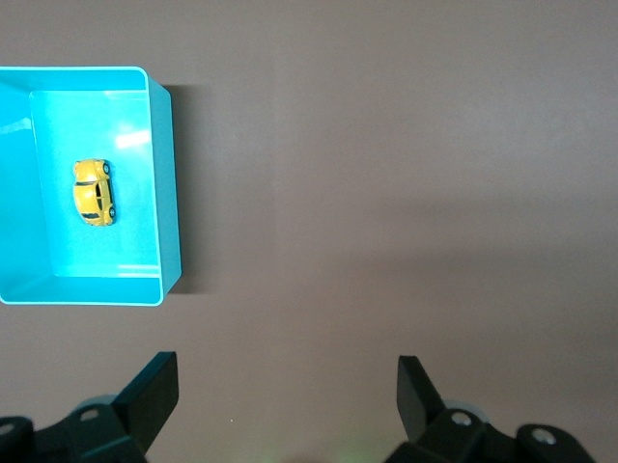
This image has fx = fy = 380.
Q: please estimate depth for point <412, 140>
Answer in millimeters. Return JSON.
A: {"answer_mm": 581}
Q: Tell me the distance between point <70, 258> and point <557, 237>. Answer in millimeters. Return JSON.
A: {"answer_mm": 810}
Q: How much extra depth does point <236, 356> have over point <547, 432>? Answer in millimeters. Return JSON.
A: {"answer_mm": 556}
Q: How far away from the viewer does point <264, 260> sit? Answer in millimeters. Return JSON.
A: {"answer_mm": 620}
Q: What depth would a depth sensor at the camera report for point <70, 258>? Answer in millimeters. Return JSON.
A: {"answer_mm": 625}
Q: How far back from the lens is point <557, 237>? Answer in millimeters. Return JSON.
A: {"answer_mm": 606}
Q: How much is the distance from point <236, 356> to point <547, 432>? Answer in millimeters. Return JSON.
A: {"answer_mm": 610}
